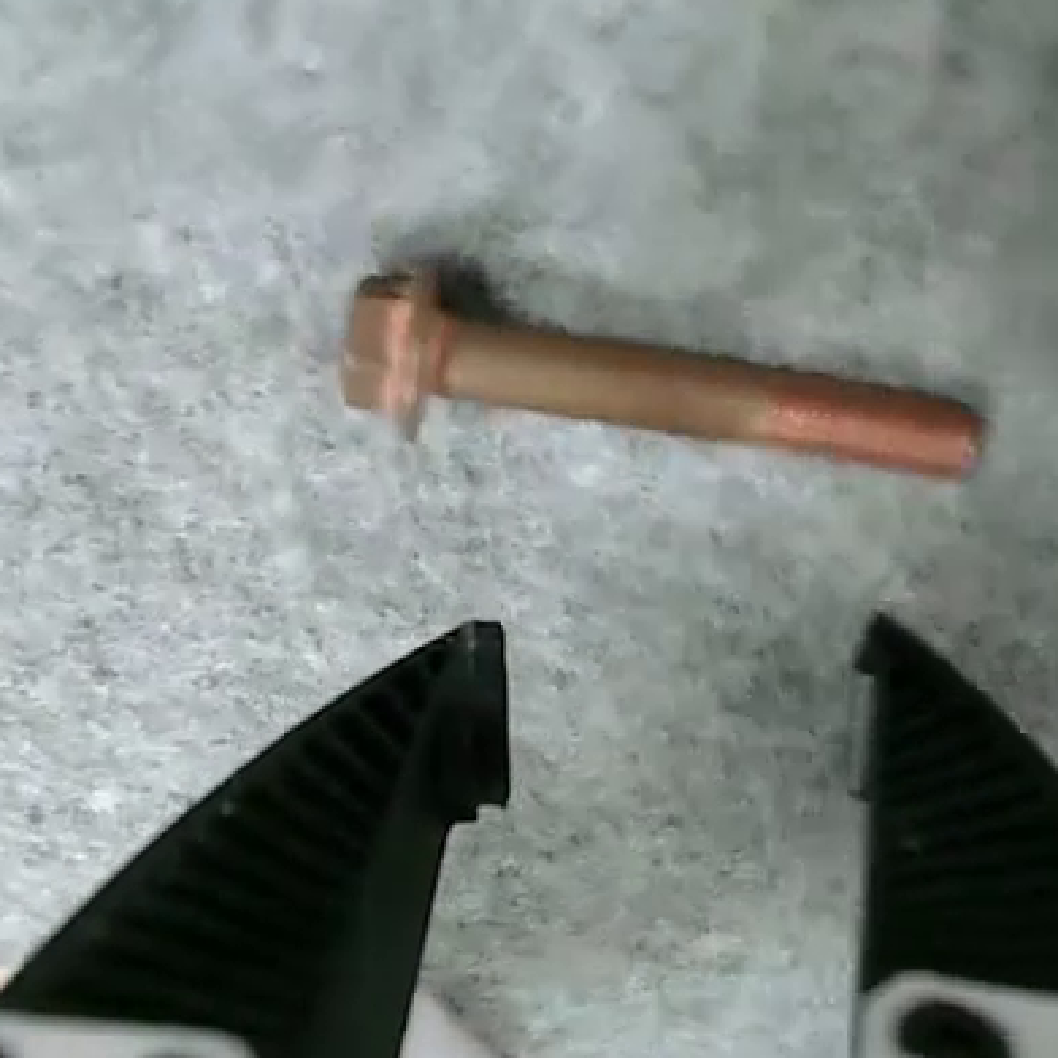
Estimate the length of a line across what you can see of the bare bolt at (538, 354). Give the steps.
Actual size ≈ 6.6 cm
Edge pixels: (346, 339), (894, 384)
Size in the image = sqrt((894 - 346)^2 + (384 - 339)^2) = 550 px
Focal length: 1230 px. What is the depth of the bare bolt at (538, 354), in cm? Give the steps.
Depth = focal length * actual size / size in the image = 1230 * 6.6 / 550 = 14.8 cm
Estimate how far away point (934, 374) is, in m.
0.15
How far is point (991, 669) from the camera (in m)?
0.18
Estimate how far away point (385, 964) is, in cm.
9.7
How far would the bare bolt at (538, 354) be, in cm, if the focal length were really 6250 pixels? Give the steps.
Depth = focal length * actual size / size in the image = 6250 * 6.6 / 550 = 75.0 cm
